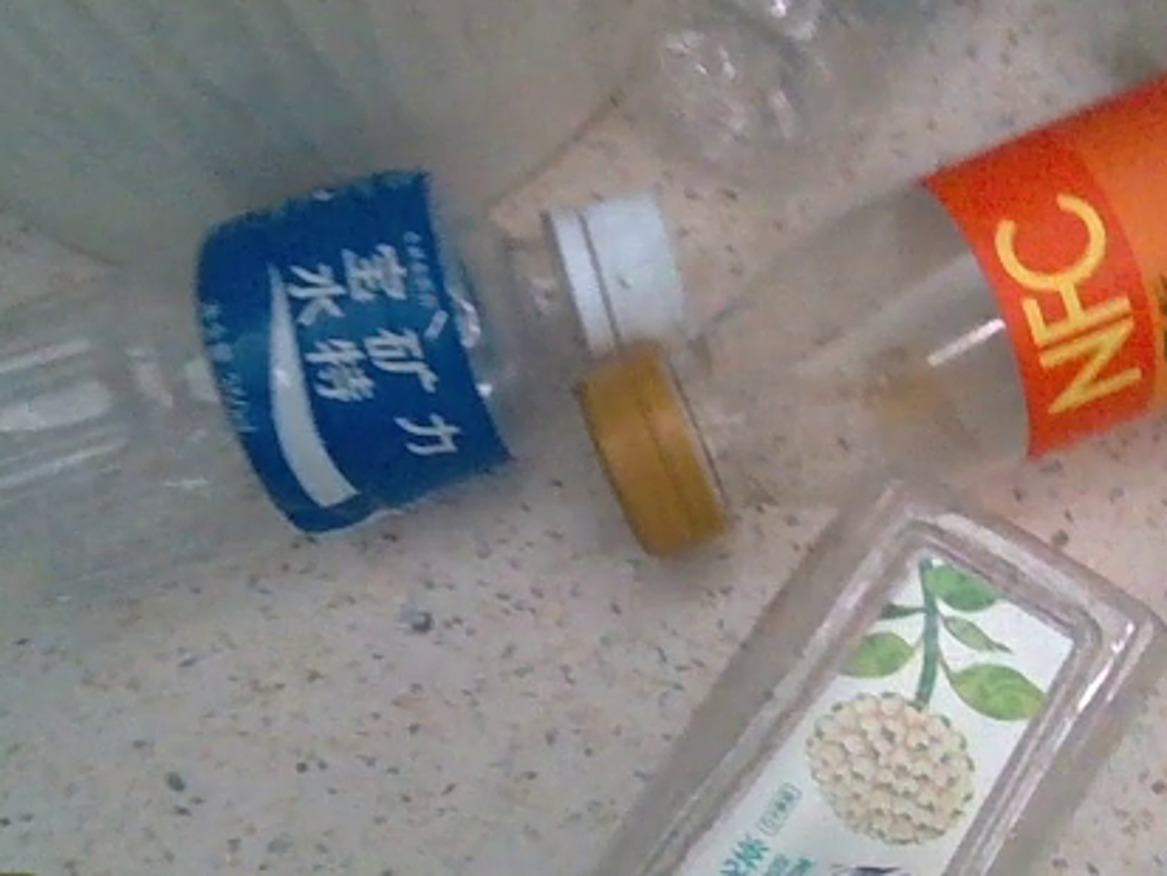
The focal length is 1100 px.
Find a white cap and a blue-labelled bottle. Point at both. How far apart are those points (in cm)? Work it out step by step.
White cap: at (617, 247), depth ≈ 21.1 cm
Blue-labelled bottle: at (357, 351), depth ≈ 19.9 cm
Difference in the image plane ≈ 5.2 cm
Depth difference = 21.1 − 19.9 = 1.2 cm
Total distance = √(difference in the image plane² + depth difference²) = √(5.2² + 1.2²) = 5.3 cm
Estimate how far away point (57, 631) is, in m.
0.256
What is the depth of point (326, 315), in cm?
19.9
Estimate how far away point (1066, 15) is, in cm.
26.0
